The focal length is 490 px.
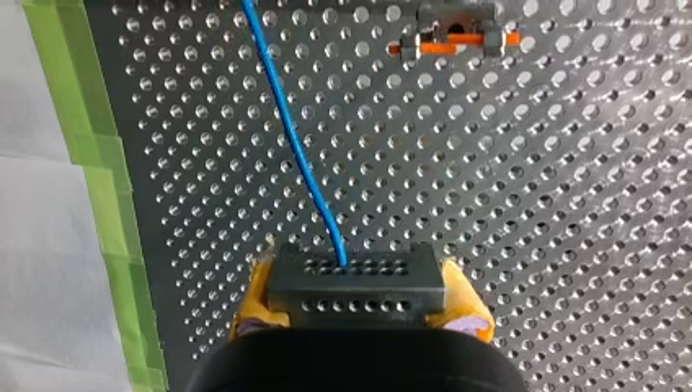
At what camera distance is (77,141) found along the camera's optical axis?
1.278ft

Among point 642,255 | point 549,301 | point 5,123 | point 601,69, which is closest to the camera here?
point 601,69

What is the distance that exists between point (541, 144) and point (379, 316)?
9.24 inches

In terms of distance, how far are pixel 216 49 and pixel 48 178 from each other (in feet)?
0.649

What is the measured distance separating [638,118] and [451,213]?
0.127 meters

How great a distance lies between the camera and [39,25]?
0.354 meters

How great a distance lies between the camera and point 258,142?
14.15 inches

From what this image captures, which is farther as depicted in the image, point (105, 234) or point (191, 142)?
point (105, 234)

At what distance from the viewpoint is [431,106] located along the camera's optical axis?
32.0 centimetres

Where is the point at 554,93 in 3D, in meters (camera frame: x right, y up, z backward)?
(0.125, 0.071, -0.301)

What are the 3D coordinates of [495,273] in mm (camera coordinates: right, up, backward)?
(108, -47, -360)

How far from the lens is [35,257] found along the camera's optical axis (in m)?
0.459

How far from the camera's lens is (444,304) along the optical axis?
121 mm

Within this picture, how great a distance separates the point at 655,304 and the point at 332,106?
10.38 inches

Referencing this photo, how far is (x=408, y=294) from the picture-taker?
0.120m

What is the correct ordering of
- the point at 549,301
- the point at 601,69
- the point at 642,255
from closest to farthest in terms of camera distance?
the point at 601,69 → the point at 642,255 → the point at 549,301

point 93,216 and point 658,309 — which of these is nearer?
point 658,309

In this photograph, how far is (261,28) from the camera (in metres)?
0.321

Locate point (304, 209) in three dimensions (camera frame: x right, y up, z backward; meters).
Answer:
(-0.033, 0.000, -0.372)

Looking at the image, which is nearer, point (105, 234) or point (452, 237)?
point (452, 237)

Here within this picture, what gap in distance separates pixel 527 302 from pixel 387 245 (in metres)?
0.112

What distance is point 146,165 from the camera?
385 millimetres

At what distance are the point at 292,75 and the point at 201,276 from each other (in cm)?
19.4
